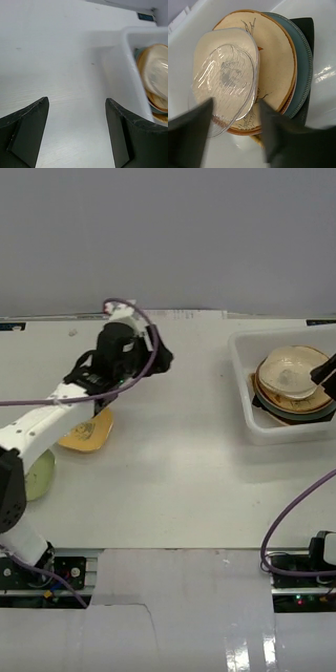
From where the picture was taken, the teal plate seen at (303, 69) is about 200 millimeters away.
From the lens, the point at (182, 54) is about 297 millimeters away.
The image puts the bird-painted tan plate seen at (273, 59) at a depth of 202 millimeters.
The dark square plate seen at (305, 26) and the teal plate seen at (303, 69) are 67 millimeters apart.
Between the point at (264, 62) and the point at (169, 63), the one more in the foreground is the point at (264, 62).
